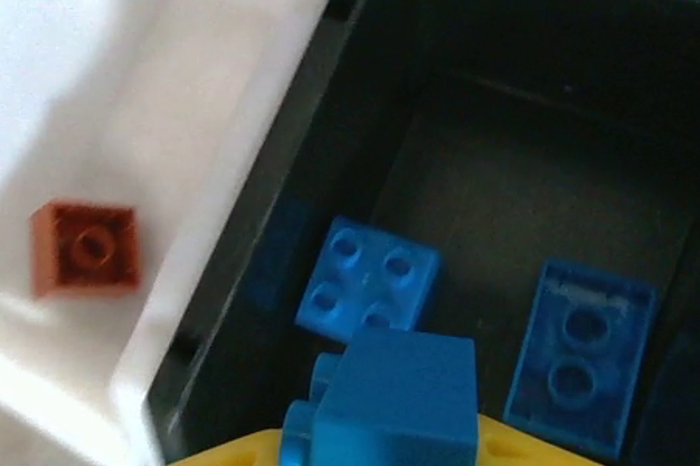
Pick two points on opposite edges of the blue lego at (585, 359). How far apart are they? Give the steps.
Physical size: about 3.1 cm
Opposite edges: (524, 343), (636, 373)
Apparent size = sqrt((636 - 524)^2 + (373 - 343)^2) = 116 px
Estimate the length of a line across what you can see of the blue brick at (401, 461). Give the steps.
Physical size: about 2.4 cm
Opposite edges: (281, 461), (474, 461)
Apparent size = 474 - 281 = 193 px
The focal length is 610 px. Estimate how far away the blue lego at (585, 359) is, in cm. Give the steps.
Depth = focal length * physical size / apparent size = 610 * 3.1 / 116 = 16.3 cm
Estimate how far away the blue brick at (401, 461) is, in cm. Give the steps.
Depth = focal length * physical size / apparent size = 610 * 2.4 / 193 = 7.6 cm
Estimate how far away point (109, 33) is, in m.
0.239
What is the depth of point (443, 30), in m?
0.186
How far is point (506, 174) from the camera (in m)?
0.208
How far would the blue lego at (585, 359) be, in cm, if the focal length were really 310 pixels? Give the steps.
Depth = focal length * physical size / apparent size = 310 * 3.1 / 116 = 8.3 cm
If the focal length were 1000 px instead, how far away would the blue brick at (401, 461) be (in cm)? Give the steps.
Depth = focal length * physical size / apparent size = 1000 * 2.4 / 193 = 12.4 cm
